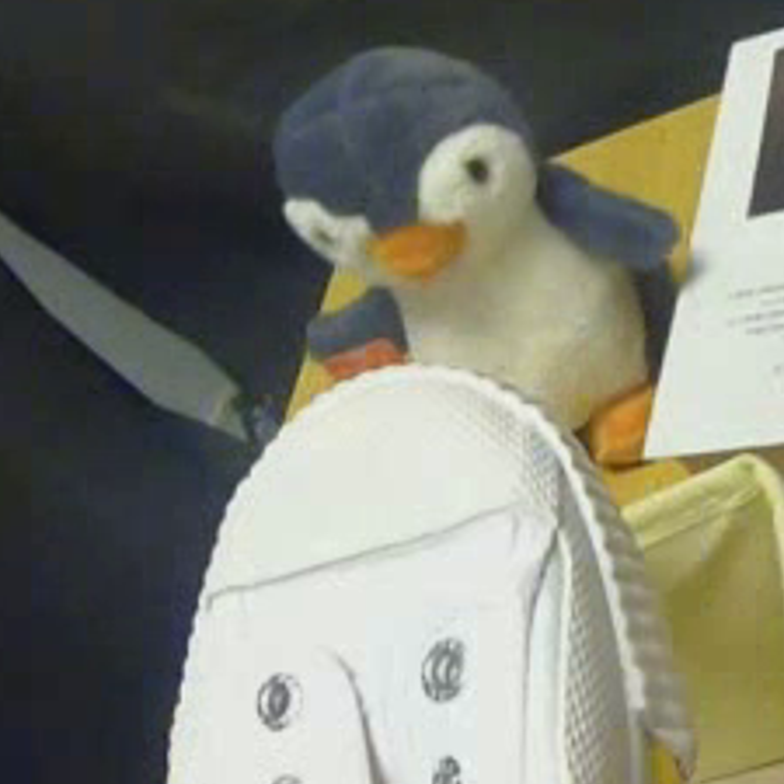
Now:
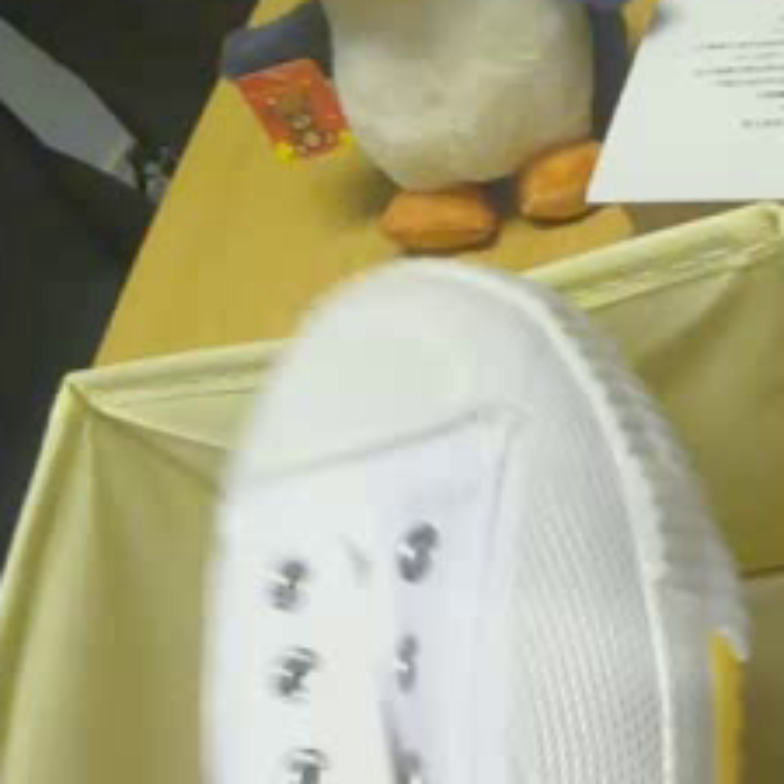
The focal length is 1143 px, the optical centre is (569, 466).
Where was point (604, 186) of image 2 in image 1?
[659, 440]
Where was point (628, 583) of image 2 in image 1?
moved
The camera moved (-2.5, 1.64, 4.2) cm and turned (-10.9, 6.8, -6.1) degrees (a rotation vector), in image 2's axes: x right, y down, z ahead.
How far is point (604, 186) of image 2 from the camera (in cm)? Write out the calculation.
In image 1: (659, 440)
Lens distortion: too large to triangulate
Estimated depth ≈ 37.9 cm
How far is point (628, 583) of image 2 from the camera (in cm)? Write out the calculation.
In image 1: it moved, so can't triangulate
Estimated depth ≈ 14.4 cm
